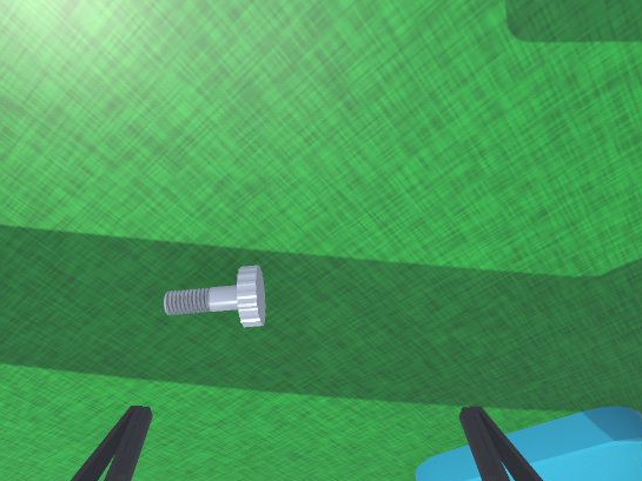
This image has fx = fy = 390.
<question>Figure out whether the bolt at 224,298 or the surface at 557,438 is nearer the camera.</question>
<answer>bolt at 224,298</answer>
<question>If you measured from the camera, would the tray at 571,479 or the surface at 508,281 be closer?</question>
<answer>surface at 508,281</answer>
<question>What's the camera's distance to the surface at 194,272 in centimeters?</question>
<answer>16.0</answer>
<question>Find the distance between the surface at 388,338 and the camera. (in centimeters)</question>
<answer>19.1</answer>
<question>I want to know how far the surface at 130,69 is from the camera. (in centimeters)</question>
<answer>11.4</answer>
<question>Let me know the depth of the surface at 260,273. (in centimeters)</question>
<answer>15.9</answer>
